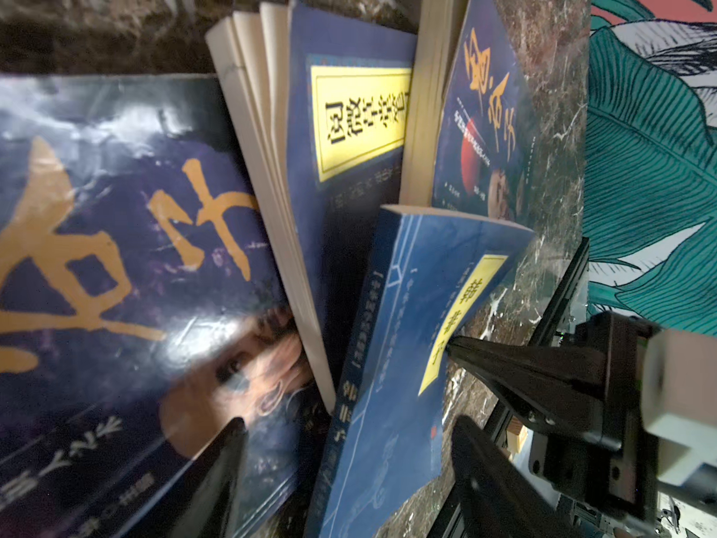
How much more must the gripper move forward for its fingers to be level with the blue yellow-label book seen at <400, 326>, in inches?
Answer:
1.1 inches.
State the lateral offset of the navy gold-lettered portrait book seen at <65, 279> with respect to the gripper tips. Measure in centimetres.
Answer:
6.2 centimetres to the left.
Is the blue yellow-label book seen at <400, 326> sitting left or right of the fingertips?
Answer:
Right.
